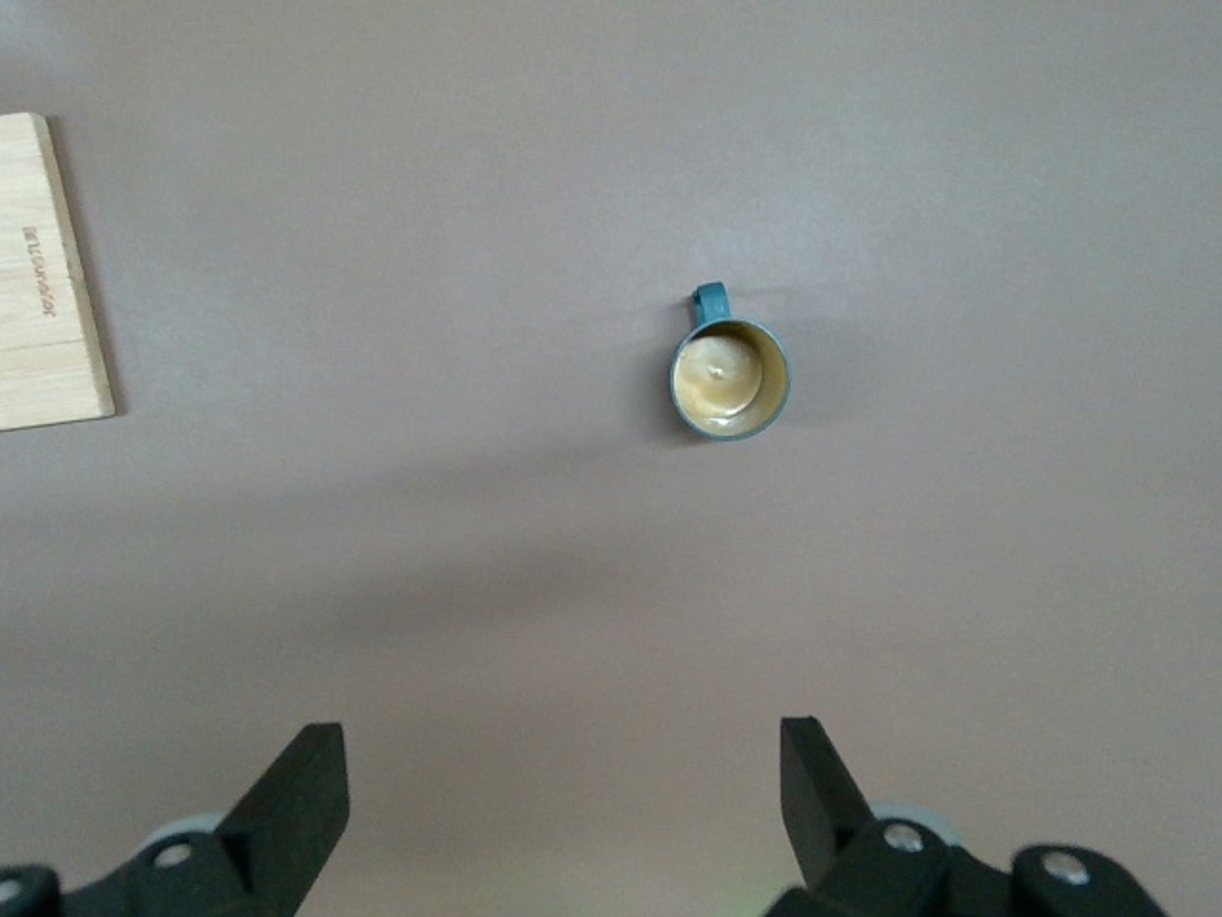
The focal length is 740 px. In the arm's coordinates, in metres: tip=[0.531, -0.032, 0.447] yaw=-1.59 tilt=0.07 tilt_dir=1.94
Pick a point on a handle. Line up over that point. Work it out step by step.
Handle: pixel (711, 300)
Where the gripper would land: (633, 456)
Offset right in the picture: about 0.058 m
Offset up in the picture: about 0.118 m
Picture right, in the arm's axes = (cos(yaw), sin(yaw)) = (cos(-1.59), sin(-1.59)) = (-0.019, -1.000)
Picture up, in the arm's axes = (-sin(yaw), cos(yaw)) = (1.000, -0.019)
Move = offset right * picture right + offset up * picture up = 0.058 * (-0.019, -1.000) + 0.118 * (1.000, -0.019) = (0.117, -0.060) m
New position = tip + move = (0.531, -0.032) + (0.117, -0.060) = (0.648, -0.092) m
Distance to move = sqrt(0.117^2 + (-0.060)^2) = 0.131 m
Lined up already (within 0.02 m)? 0.131 >= 0.02, so no
